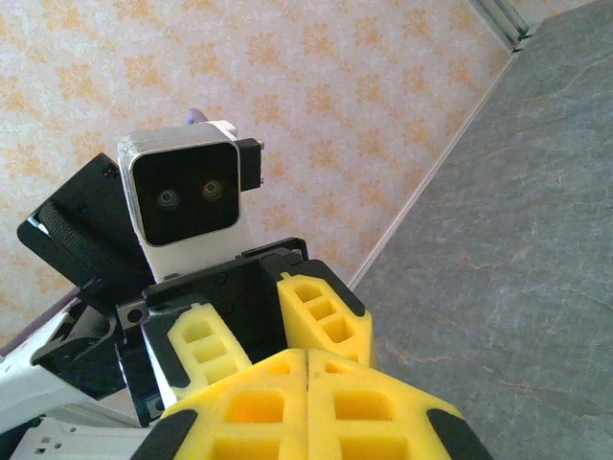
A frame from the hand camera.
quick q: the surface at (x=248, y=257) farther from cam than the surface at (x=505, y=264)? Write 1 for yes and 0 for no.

0

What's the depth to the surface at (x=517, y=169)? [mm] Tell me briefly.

It's roughly 487 millimeters from the lens.

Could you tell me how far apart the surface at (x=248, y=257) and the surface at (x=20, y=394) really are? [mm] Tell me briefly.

Close to 244 millimeters.

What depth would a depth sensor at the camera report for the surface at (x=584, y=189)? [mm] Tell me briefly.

Around 392 millimeters.

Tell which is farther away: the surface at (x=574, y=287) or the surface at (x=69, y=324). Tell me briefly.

That's the surface at (x=574, y=287).

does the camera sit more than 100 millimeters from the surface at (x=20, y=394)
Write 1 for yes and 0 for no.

1

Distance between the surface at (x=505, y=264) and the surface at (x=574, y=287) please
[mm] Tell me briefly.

Estimated: 81 millimeters.

